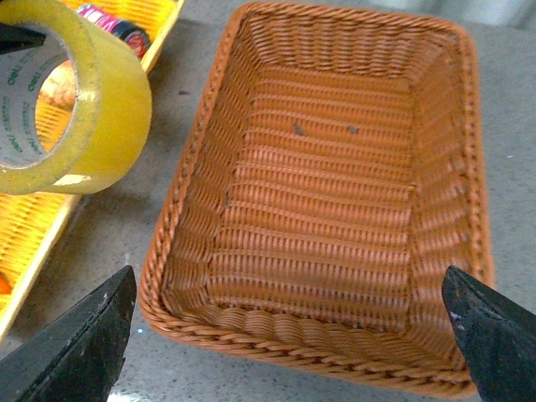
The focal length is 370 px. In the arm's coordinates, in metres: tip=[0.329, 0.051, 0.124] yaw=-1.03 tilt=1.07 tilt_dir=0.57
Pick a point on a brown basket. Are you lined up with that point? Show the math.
Brown basket: at (325, 179)
Going straight down, the gripper lands at: (272, 356)
Offset right in the picture ≈ 0.055 m
Offset up in the picture ≈ 0.162 m
Picture right, in the arm's axes = (cos(yaw), sin(yaw)) = (cos(-1.03), sin(-1.03)) = (0.515, -0.857)
Picture up, in the arm's axes = (-sin(yaw), cos(yaw)) = (0.857, 0.515)
Move = offset right × picture right + offset up × picture up = 0.055 × (0.515, -0.857) + 0.162 × (0.857, 0.515) = (0.167, 0.036) m
Target = tip + move = (0.329, 0.051) + (0.167, 0.036) = (0.496, 0.087) m
Distance to move = √(0.167² + 0.036²) = 0.171 m
Lined up (within 0.02 m)? 0.171 ≥ 0.02, so no
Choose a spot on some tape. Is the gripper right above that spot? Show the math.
Tape: at (92, 104)
Going straight down, the gripper lands at: (272, 356)
Offset right in the picture ≈ -0.091 m
Offset up in the picture ≈ 0.101 m
Picture right, in the arm's axes = (cos(yaw), sin(yaw)) = (cos(-1.03), sin(-1.03)) = (0.515, -0.857)
Picture up, in the arm's axes = (-sin(yaw), cos(yaw)) = (0.857, 0.515)
Move = offset right × picture right + offset up × picture up = -0.091 × (0.515, -0.857) + 0.101 × (0.857, 0.515) = (0.040, 0.130) m
Target = tip + move = (0.329, 0.051) + (0.040, 0.130) = (0.369, 0.181) m
Distance to move = √(0.040² + 0.130²) = 0.136 m
Lined up (within 0.02 m)? 0.136 ≥ 0.02, so no
